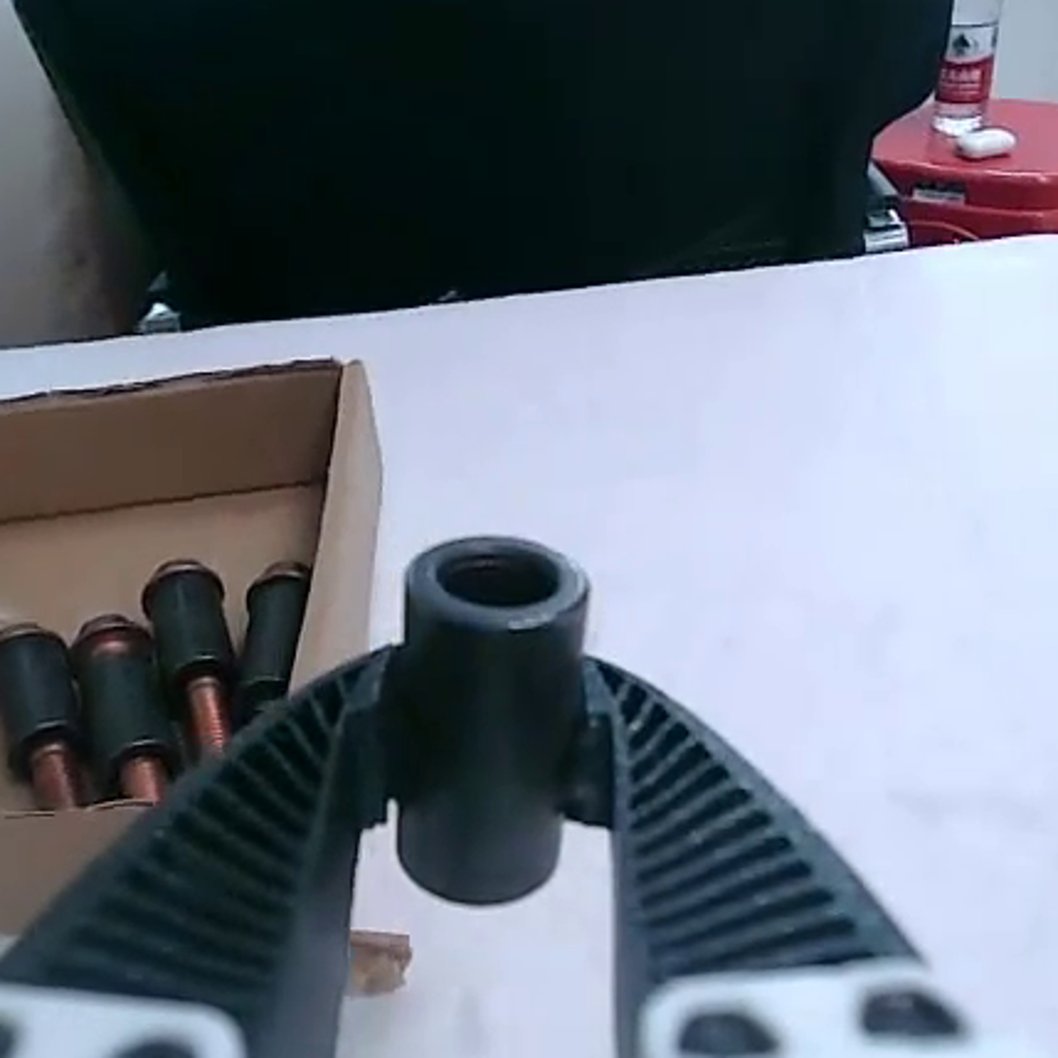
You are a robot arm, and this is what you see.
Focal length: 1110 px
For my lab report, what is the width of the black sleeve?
0.9 inches
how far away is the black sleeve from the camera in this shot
4.4 inches
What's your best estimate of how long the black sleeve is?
1.7 inches
